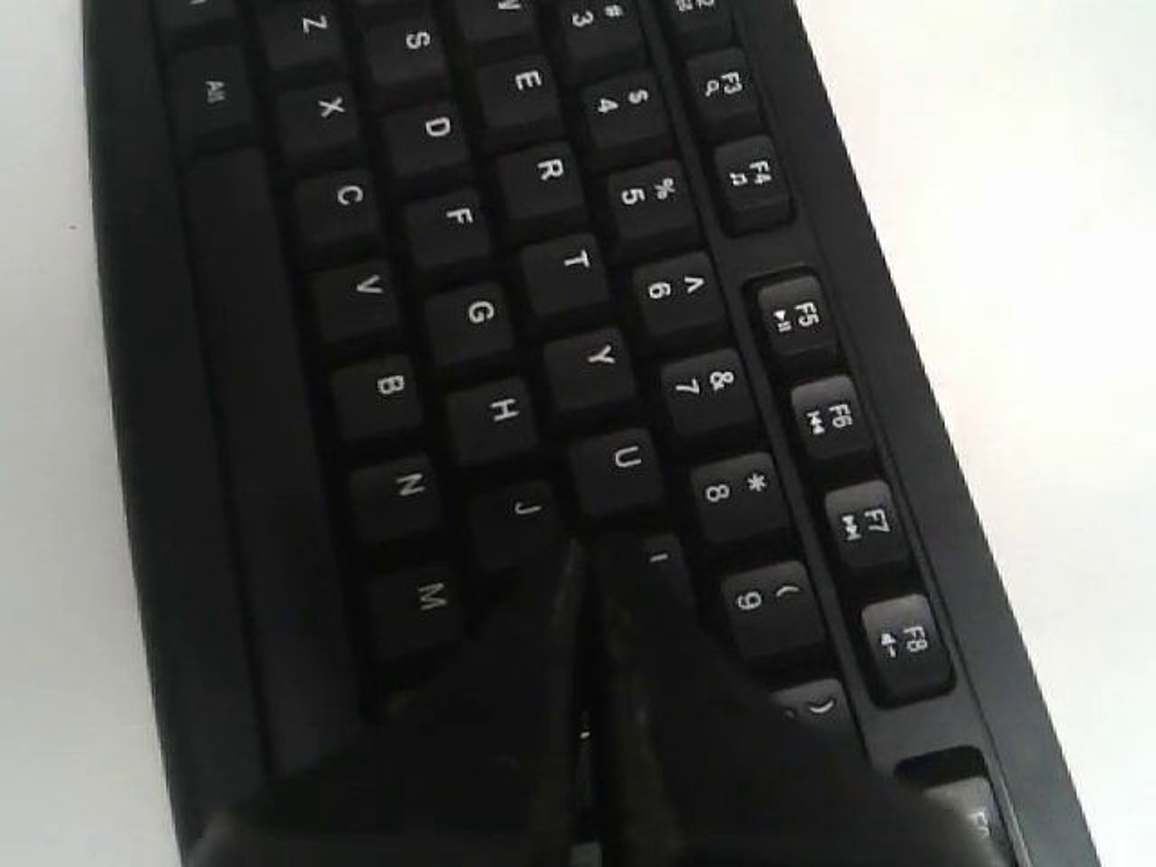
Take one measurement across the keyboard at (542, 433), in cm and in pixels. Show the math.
True span ≈ 14.9 cm
Endpoints: (118, 433), (943, 433)
Span in pixels = 943 − 118 = 825 px
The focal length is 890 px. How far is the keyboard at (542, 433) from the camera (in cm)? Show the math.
Depth = focal length × true span ÷ span in pixels = 890 × 14.9 ÷ 825 = 16.1 cm
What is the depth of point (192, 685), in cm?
15.2
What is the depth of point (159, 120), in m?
0.176
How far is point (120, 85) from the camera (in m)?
0.179
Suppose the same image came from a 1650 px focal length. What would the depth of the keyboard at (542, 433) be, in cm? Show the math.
Depth = focal length × true span ÷ span in pixels = 1650 × 14.9 ÷ 825 = 29.8 cm
